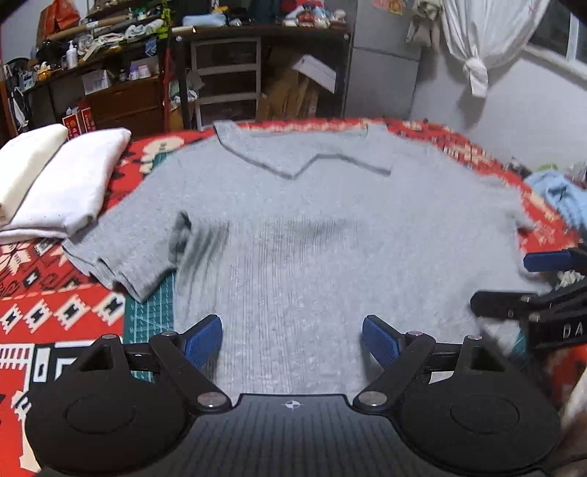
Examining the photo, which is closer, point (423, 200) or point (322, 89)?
point (423, 200)

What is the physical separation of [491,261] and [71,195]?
0.450 meters

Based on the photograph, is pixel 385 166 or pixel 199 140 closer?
pixel 385 166

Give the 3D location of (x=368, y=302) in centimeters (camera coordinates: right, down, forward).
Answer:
(5.2, 3.2, 18.6)

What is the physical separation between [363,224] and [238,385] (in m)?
0.174

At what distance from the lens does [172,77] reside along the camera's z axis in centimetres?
120.2

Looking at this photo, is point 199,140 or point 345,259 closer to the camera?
point 345,259

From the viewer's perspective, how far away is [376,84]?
1397 mm

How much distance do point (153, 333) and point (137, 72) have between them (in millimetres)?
1719

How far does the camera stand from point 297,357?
0.511 feet

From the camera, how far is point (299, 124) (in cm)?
44.6

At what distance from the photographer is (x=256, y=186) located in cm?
28.0

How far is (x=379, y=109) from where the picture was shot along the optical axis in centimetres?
153.9

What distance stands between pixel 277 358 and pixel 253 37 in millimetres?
1873

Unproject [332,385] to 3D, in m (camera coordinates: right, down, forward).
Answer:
(0.022, 0.074, 0.143)

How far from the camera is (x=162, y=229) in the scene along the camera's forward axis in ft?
0.738

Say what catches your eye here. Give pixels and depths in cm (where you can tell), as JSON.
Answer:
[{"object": "green mat", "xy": [150, 312], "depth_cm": 17.2}, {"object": "red patterned blanket", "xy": [44, 301]}, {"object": "grey shirt", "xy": [294, 228], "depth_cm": 23.6}]

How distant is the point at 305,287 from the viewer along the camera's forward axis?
0.193 meters
